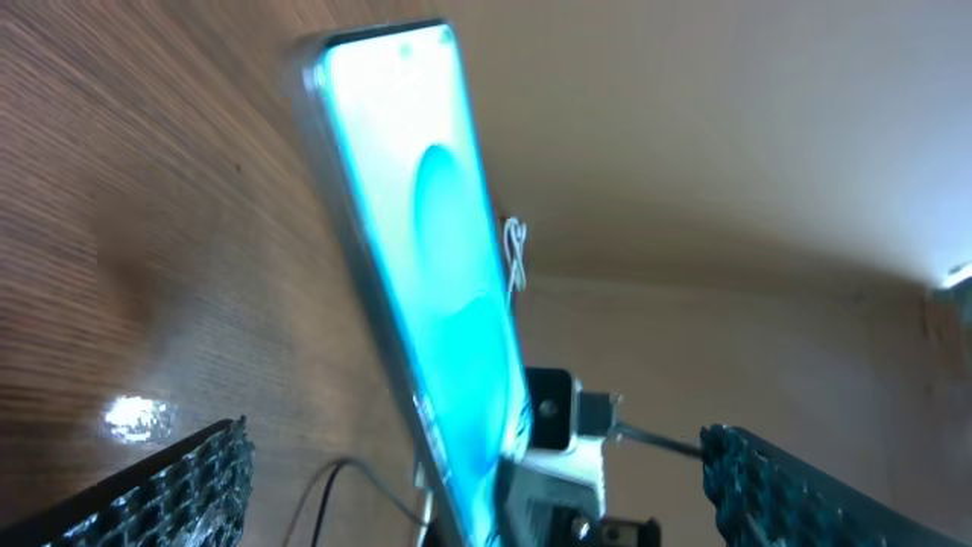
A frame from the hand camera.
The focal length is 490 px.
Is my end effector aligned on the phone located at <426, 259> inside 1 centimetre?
no

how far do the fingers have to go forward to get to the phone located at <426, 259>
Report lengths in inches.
About 1.4 inches.

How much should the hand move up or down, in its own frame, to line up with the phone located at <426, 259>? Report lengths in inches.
0.9 inches up.

